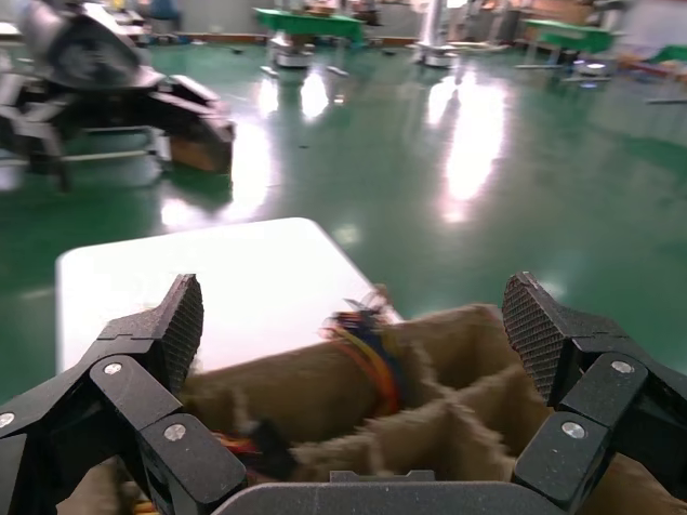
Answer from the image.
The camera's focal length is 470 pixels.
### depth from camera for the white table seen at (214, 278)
0.92 meters

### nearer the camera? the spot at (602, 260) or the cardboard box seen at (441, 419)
The cardboard box seen at (441, 419)

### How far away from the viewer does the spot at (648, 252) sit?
2.71 meters

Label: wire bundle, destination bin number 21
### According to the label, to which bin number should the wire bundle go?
Bin number 21

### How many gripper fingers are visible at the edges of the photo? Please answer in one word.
Two

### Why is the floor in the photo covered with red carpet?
It is not; the floor is smooth, shiny and green.

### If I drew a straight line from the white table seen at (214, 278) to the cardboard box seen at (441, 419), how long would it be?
0.61 meters

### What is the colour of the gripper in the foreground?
Black

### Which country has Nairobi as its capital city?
Kenya

